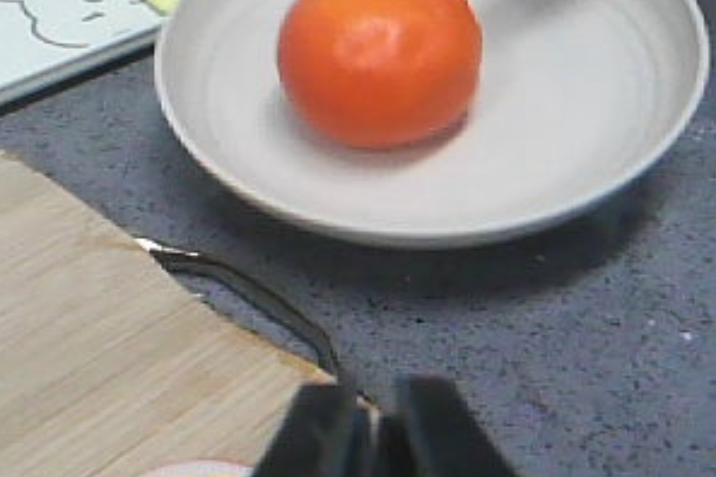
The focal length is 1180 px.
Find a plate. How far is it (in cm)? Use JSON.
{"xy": [594, 73], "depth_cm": 45.2}
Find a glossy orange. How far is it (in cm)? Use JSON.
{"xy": [379, 54], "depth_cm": 38.9}
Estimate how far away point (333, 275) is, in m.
0.402
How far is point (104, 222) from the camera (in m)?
0.397
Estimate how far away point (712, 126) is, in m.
0.489
